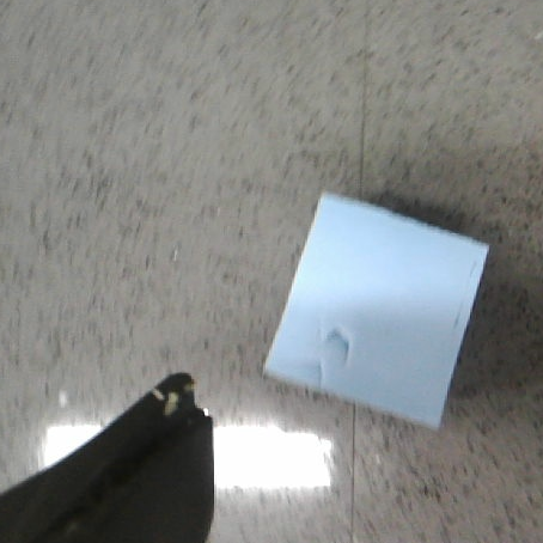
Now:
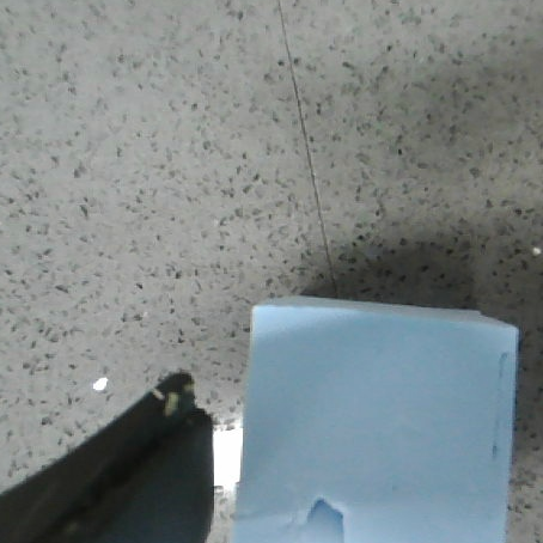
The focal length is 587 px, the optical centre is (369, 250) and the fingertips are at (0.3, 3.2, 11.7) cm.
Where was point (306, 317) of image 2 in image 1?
[352, 212]
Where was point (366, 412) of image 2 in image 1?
[379, 279]
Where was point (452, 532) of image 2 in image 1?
[417, 368]
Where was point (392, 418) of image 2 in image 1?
[395, 286]
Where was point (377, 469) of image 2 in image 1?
[378, 317]
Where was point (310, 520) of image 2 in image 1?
[327, 342]
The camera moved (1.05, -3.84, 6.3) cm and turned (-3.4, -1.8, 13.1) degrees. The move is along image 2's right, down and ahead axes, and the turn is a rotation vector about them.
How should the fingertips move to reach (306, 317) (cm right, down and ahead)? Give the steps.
In image 1: (352, 212)
Lens distortion: small
Corrected for the turn = (352, 212) rotated by (3.4, 1.8, -13.1) degrees = (358, 180)
Disparity in y = 180 - 317 = -137 px
Pixels from centre = 180 - 250 = -70 px
Depth = (focal length * move down - pixels from centre * move ahead) / disparity = (587 * (-3.84) - (-70) * 6.3) / (-137) = (-2254.08 - (-441)) / (-137) = -1813.08 / (-137) = 13.2 cm
Right of the camera = (x - centre x) * depth / focal length = (306 - 369) * 13.2 / 587 = -1.4 cm
Down from the camera = (y - centre y) * depth / focal length = (317 - 250) * 13.2 / 587 = 1.5 cm
Offset = (right, down, depth) - fingertips = (-1.4, 1.5, 13.2) - (0.3, 3.2, 11.7) = (-1.7, -1.7, 1.5) cm
Between the fingers? no
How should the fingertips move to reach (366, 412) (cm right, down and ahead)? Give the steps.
In image 1: (379, 279)
Lens distortion: small
Corrected for the turn = (379, 279) rotated by (3.4, 1.8, -13.1) degrees = (400, 239)
Disparity in y = 239 - 412 = -173 px
Pixels from centre = 239 - 250 = -11 px
Depth = (focal length * move down - pixels from centre * move ahead) / disparity = (587 * (-3.84) - (-11) * 6.3) / (-173) = (-2254.08 - (-69.3)) / (-173) = -2184.78 / (-173) = 12.6 cm
Right of the camera = (x - centre x) * depth / focal length = (366 - 369) * 12.6 / 587 = -0.1 cm
Down from the camera = (y - centre y) * depth / focal length = (412 - 250) * 12.6 / 587 = 3.5 cm
Offset = (right, down, depth) - fingertips = (-0.1, 3.5, 12.6) - (0.3, 3.2, 11.7) = (-0.4, 0.3, 0.9) cm
Between the fingers? maybe
